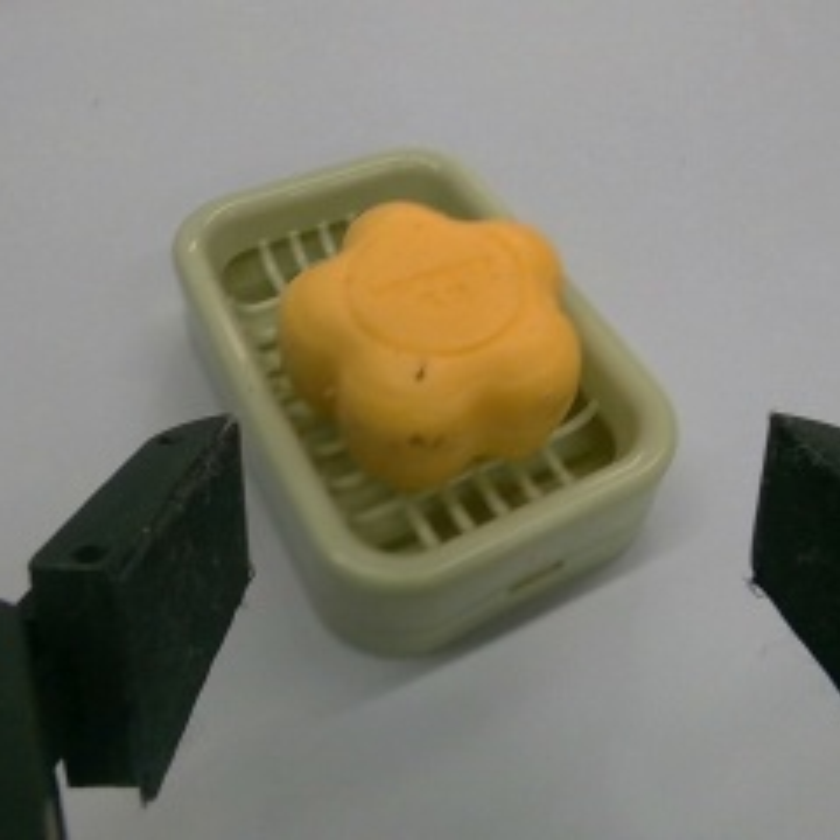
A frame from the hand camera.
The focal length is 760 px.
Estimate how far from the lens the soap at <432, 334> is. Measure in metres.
0.148 m
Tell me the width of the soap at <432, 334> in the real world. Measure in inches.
2.4 in
